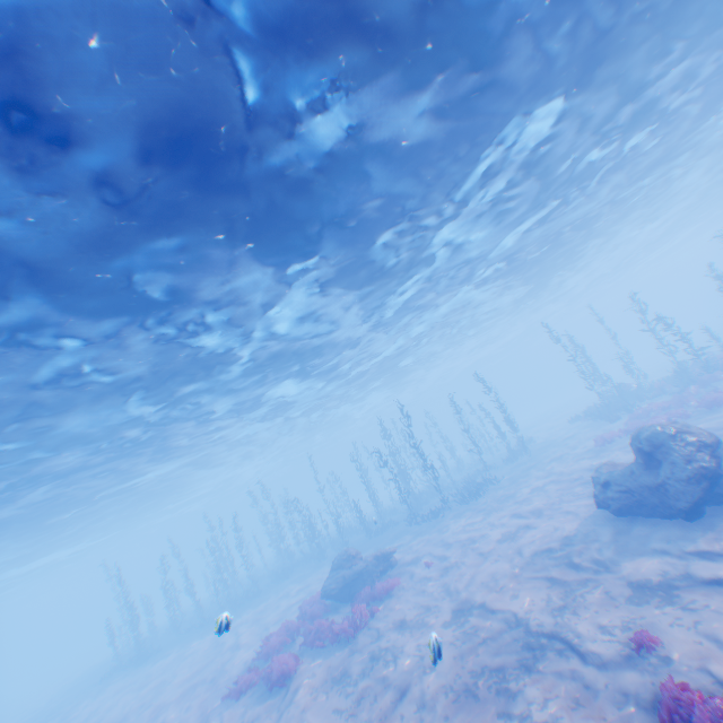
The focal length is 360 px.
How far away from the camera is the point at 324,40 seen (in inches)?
278

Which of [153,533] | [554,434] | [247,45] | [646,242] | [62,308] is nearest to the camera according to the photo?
[247,45]

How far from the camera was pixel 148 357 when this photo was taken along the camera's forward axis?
14281mm

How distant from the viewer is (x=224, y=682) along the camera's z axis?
601 inches

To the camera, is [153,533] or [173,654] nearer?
[173,654]

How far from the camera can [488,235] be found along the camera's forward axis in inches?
754

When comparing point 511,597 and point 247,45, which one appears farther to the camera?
point 511,597

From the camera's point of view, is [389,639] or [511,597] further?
[389,639]

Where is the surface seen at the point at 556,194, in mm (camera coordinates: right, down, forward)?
(10006, -8556, 18562)

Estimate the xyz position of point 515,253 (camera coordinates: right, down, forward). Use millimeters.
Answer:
(10178, -7121, 23859)

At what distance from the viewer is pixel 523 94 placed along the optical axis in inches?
431

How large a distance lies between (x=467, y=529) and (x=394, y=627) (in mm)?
7646

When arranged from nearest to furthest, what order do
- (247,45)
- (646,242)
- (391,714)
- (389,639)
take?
(247,45)
(391,714)
(389,639)
(646,242)

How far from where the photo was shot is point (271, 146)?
28.1ft

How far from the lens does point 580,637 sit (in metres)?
7.74

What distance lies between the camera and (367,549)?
25484mm

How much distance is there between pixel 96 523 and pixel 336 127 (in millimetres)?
46919

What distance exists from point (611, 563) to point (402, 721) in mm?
6569

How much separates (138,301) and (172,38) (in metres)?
7.27

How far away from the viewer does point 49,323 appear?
404 inches

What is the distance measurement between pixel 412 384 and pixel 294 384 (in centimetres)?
3359

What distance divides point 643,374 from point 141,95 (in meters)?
38.3

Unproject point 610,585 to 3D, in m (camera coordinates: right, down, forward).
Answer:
(6.10, 5.50, 8.86)
